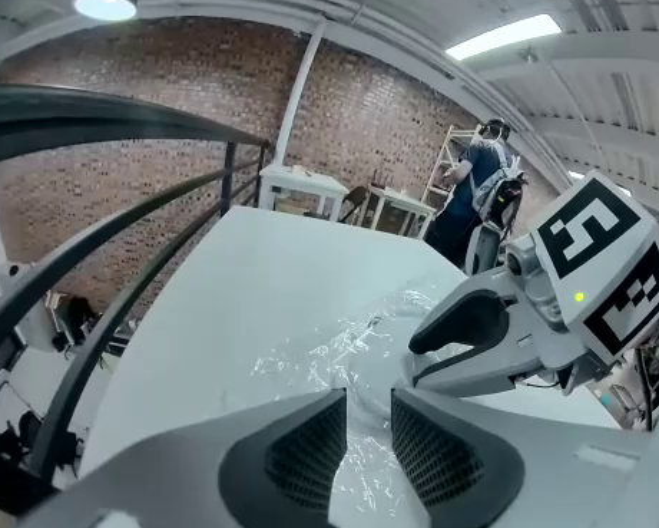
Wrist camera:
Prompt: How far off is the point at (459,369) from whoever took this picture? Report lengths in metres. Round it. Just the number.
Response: 0.12

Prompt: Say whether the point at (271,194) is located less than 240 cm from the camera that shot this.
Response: Yes

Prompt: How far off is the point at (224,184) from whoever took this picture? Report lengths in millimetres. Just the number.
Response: 1201

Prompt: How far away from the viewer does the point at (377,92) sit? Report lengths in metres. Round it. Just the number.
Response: 2.24

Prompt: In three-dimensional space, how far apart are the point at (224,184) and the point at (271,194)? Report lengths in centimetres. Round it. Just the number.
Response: 34

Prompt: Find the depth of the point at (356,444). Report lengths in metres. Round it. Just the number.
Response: 0.13

